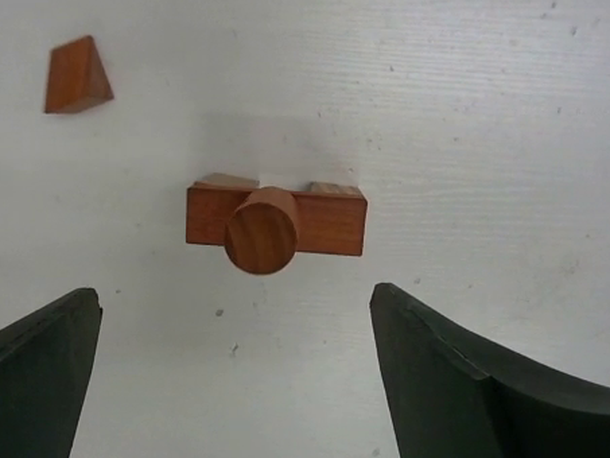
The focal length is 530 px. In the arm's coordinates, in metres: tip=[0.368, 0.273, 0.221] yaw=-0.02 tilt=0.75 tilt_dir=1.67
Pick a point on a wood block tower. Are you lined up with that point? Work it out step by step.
Wood block tower: pixel (275, 220)
Where the gripper would land if lowered straight down: (257, 256)
Offset right in the image ≈ 0.008 m
Offset up in the image ≈ 0.014 m
Image right, in the arm's axes = (cos(yaw), sin(yaw)) = (cos(-0.02), sin(-0.02)) = (1.000, -0.020)
Image up, in the arm's axes = (-sin(yaw), cos(yaw)) = (0.020, 1.000)
Move = offset right × image right + offset up × image up = 0.008 × (1.000, -0.020) + 0.014 × (0.020, 1.000) = (0.008, 0.014) m
Goal = tip + move = (0.368, 0.273) + (0.008, 0.014) = (0.376, 0.287) m
Distance to move = √(0.008² + 0.014²) = 0.016 m
Lined up (within 0.02 m)? 0.016 < 0.02, so yes
